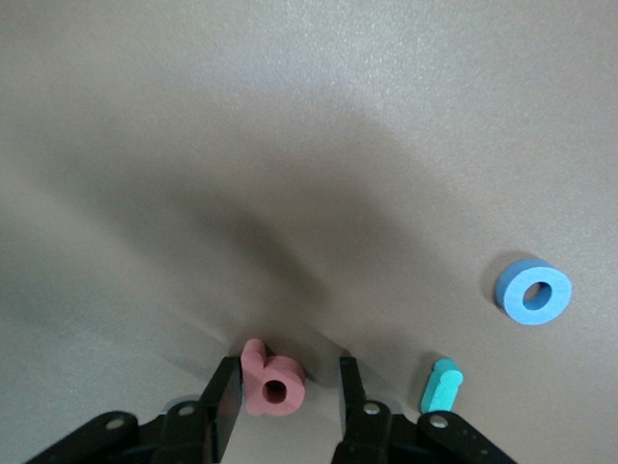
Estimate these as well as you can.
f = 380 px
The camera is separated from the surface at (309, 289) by 144 millimeters.
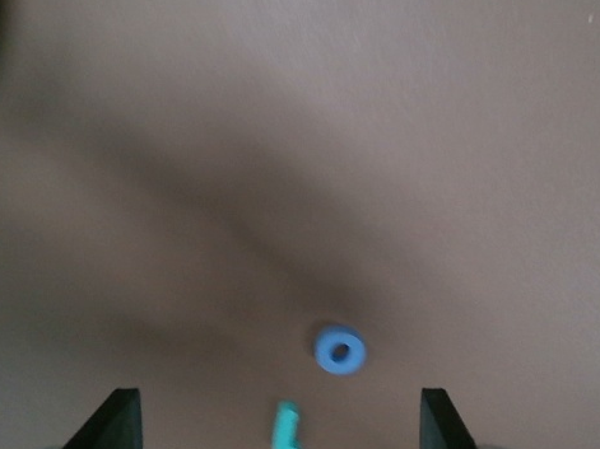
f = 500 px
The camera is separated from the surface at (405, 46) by 219 millimeters.
